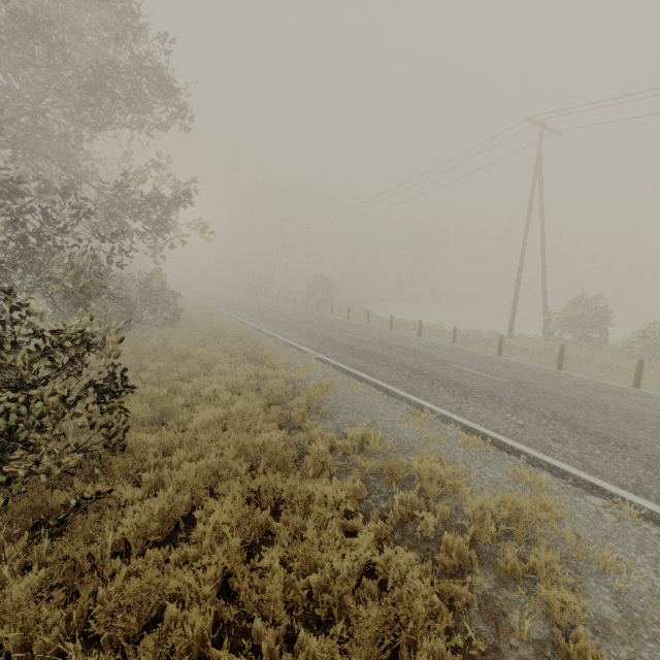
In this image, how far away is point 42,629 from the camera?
3164 mm

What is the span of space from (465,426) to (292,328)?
13.8 m

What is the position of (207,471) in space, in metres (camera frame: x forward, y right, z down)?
(5.95, -2.20, 2.56)

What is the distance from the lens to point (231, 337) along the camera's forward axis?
1773 cm

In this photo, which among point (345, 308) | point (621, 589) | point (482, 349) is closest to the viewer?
point (621, 589)

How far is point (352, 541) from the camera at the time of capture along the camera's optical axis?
14.5ft

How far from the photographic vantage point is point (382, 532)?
4.68 meters

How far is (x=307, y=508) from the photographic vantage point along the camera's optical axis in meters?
4.96

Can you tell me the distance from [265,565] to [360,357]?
32.8ft

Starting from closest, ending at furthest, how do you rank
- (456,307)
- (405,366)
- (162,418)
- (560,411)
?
(162,418)
(560,411)
(405,366)
(456,307)

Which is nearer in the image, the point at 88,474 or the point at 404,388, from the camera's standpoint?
the point at 88,474

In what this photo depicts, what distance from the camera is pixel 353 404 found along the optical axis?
30.2ft

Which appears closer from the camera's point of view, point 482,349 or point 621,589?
point 621,589

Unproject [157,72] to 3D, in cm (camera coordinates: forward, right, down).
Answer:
(1098, -575, -856)

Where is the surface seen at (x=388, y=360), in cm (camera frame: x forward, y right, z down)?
(1314, 232, 121)

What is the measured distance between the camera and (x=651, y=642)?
332 cm

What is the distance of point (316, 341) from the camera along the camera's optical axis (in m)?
16.5

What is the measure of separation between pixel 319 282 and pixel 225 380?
30.1 m

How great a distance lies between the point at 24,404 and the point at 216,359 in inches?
315

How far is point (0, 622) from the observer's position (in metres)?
3.09

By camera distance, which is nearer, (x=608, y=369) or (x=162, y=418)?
(x=162, y=418)
